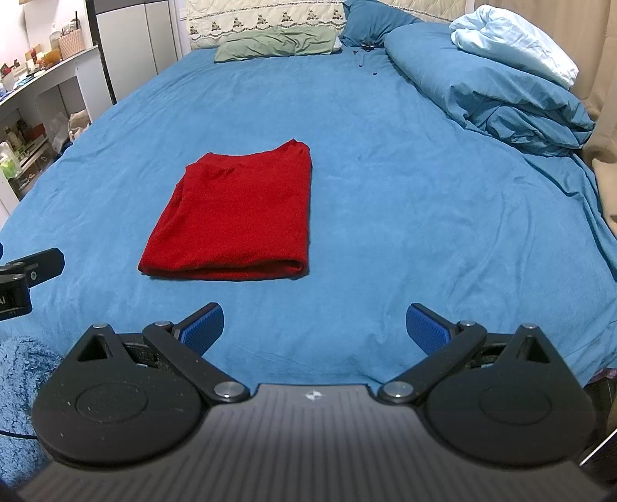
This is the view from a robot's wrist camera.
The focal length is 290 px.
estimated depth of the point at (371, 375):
0.277 metres
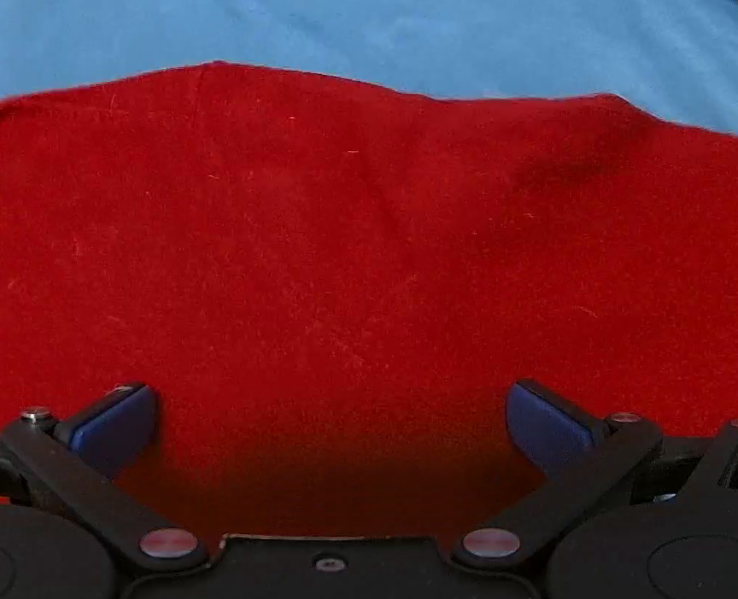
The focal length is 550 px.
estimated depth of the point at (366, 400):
0.141 metres
